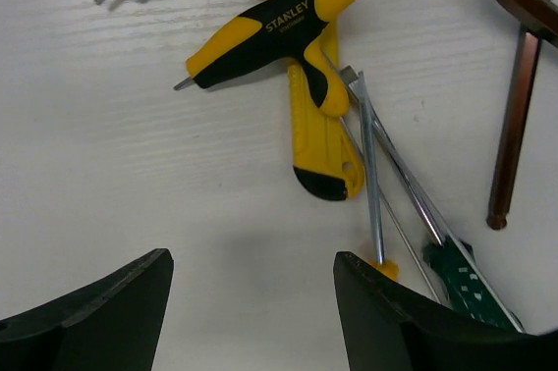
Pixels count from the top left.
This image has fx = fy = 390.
> If the image were flipped so that up becomes down, which side of the brown hex key at (524, 0) would the yellow-handled screwdriver at (282, 27) be on, left or right?
(A) left
(B) right
A
> If the brown hex key at (524, 0) were nudged toward the picture's centre line, which way would it travel, left or right?
(A) left
(B) right
A
